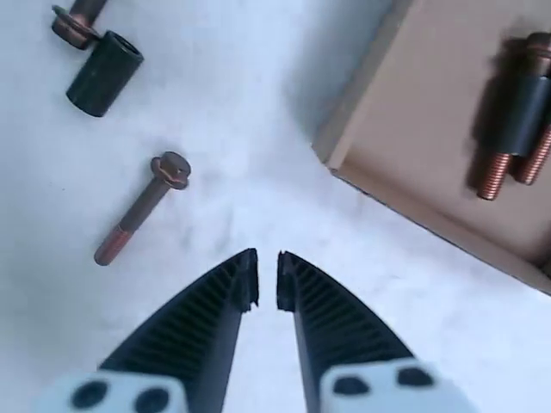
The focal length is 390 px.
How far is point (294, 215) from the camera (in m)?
0.205
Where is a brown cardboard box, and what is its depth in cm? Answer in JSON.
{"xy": [397, 138], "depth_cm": 18.9}
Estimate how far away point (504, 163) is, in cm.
18.1
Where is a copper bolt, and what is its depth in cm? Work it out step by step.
Position in the image: (500, 163)
Edges: (485, 198), (504, 153)
Apparent span = √((504 - 485)² + (198 - 153)²) = 49 px
Physical span ≈ 2.3 cm
Distance from the camera = focal length × physical span / apparent span = 390 × 2.3 / 49 = 18.3 cm
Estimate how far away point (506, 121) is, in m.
0.172
